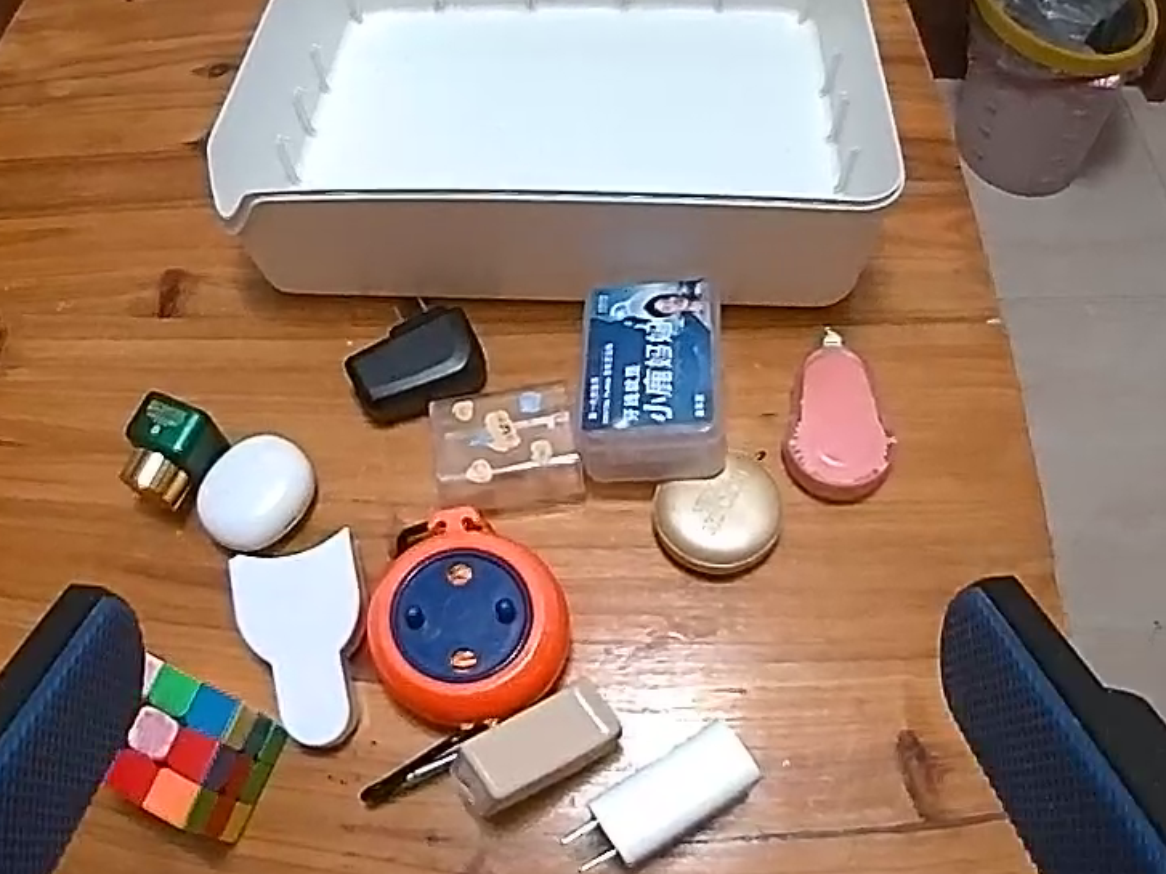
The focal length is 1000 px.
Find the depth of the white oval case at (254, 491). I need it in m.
0.400 metres

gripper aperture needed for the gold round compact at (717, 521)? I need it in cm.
5.2 centimetres

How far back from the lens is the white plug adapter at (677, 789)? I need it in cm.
29.8 centimetres

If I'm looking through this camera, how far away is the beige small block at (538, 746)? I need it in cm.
31.6 centimetres

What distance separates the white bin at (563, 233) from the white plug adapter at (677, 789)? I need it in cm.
22.7 centimetres

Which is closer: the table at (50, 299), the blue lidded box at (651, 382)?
the blue lidded box

